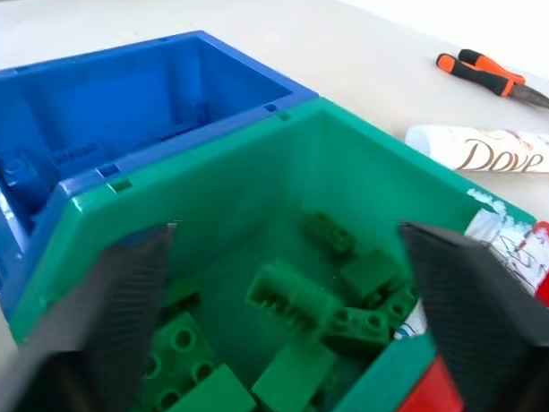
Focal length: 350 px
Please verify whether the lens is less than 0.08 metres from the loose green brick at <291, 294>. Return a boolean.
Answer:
false
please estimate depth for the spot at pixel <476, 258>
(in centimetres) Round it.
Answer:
approximately 7 centimetres
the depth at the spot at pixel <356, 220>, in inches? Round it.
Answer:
approximately 8 inches
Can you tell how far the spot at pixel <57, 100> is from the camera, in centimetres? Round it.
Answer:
approximately 21 centimetres
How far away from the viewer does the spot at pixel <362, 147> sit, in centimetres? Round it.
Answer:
approximately 19 centimetres
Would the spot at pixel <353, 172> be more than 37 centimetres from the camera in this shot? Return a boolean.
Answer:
false
